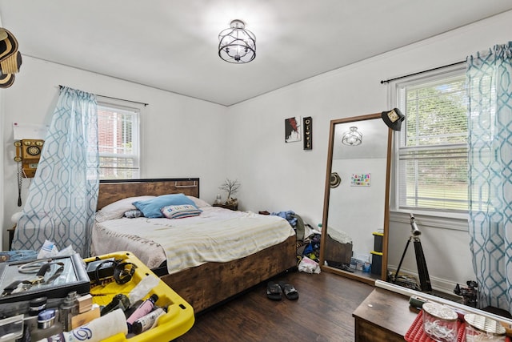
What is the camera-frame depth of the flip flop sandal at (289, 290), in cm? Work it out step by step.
Edges: (283, 282), (293, 300)
Real size across the line of sight ≈ 20.1 cm
Size in pixels = √((293 − 283)² + (300 − 282)²) = 21 px
Focal length ≈ 240 px
Distance from the camera = focal length × real size ÷ size in pixels = 240 × 20.1 ÷ 21 = 229.7 cm
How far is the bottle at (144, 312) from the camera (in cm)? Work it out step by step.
Edges: (127, 325), (157, 296)
Real size across the line of sight ≈ 11.8 cm
Size in pixels = √((157 − 127)² + (325 − 296)²) = 42 px
Distance from the camera = focal length × real size ÷ size in pixels = 240 × 11.8 ÷ 42 = 67.4 cm
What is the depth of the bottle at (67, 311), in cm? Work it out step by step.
Edges: (68, 293), (68, 331)
Real size across the line of sight ≈ 9.6 cm
Size in pixels = 331 − 293 = 38 px
Distance from the camera = focal length × real size ÷ size in pixels = 240 × 9.6 ÷ 38 = 60.6 cm
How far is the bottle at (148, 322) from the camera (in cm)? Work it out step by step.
Edges: (131, 332), (166, 311)
Real size across the line of sight ≈ 10.6 cm
Size in pixels = √((166 − 131)² + (332 − 311)²) = 41 px
Distance from the camera = focal length × real size ÷ size in pixels = 240 × 10.6 ÷ 41 = 62.0 cm
